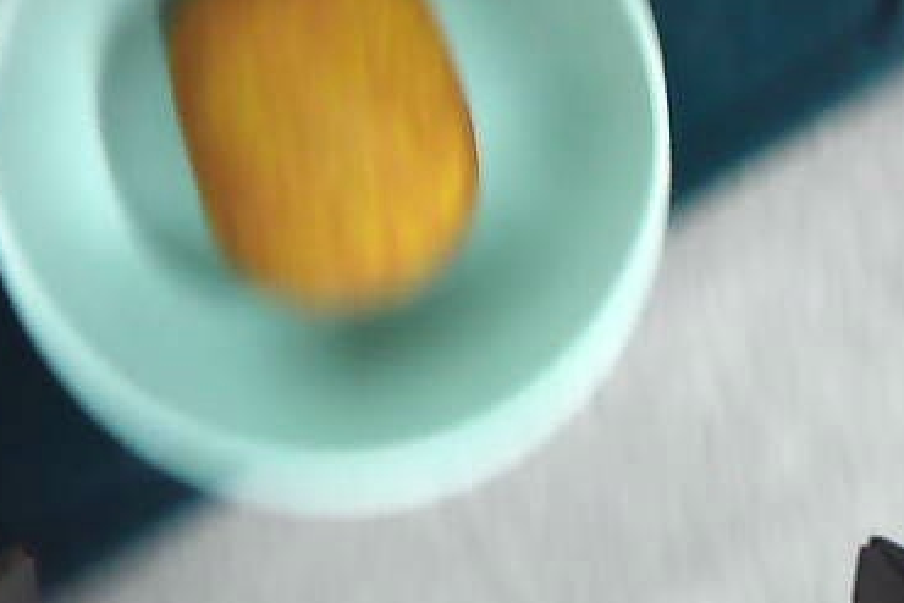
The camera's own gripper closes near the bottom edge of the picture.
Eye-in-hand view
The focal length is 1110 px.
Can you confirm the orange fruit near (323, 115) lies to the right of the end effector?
no
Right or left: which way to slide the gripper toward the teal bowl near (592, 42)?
right
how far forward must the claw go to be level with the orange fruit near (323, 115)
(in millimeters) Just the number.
102
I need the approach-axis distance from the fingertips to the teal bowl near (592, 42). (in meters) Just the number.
0.117
